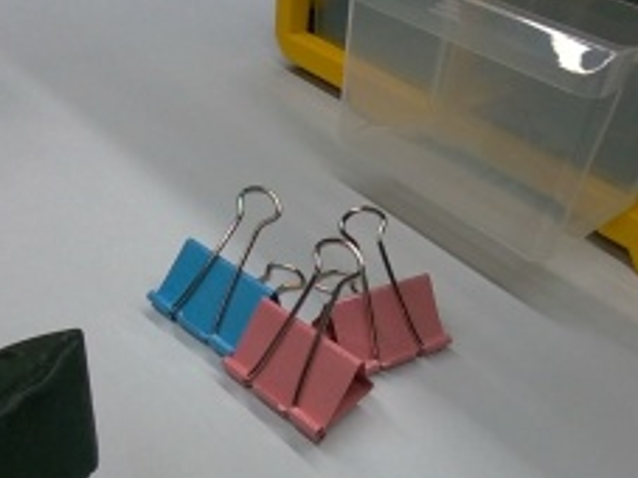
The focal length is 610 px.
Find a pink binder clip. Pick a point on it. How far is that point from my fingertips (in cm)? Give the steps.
Where the fingertips would meet: at (384, 349), depth ≈ 11.2 cm
Pink binder clip: at (304, 378), depth ≈ 18.4 cm
Ahead = object depth − fingertip depth = 18.4 − 11.2 = 7.2 cm
Right of the fingertips ≈ -1.8 cm
Down from the fingertips ≈ 1.3 cm
Distance = √(ahead² + right² + down²) = √(7.2² + (-1.8)² + 1.3²) = 7.5 cm
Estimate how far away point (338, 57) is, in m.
0.367
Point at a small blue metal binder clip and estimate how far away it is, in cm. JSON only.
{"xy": [206, 296], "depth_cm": 20.8}
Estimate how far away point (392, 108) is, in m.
0.243
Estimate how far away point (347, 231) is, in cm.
26.8
